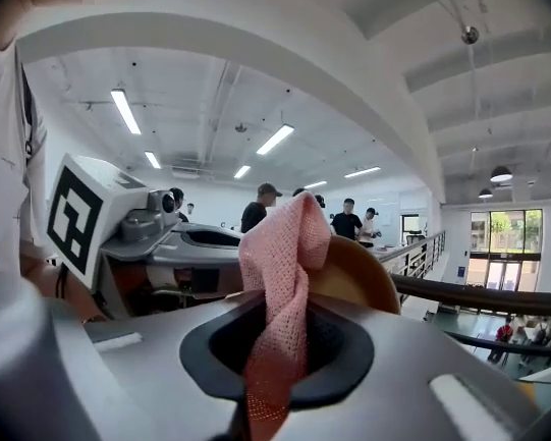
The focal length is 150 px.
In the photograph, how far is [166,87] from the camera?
189.3cm

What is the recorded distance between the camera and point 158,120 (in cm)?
278.2

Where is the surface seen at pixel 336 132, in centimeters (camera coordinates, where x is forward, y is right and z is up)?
(382.4, 173.4, 248.6)

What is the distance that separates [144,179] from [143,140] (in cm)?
206.3

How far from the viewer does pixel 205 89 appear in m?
2.12

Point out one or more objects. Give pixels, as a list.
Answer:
- bowl [363, 274]
- cloth [283, 255]

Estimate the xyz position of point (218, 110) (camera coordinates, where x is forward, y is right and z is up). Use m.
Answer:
(2.754, -1.235, 2.337)

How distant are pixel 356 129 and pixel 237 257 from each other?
4816mm

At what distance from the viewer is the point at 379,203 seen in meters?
4.99

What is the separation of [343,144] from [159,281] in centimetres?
546.6

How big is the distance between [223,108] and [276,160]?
3.47 meters

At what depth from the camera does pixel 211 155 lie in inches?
191.96

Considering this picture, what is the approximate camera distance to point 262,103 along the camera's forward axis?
2.80 metres

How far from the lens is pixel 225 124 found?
351.6 cm

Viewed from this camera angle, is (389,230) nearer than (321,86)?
No

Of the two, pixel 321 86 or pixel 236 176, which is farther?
pixel 236 176

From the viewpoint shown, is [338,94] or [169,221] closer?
[169,221]

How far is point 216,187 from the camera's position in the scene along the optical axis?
607.6 cm
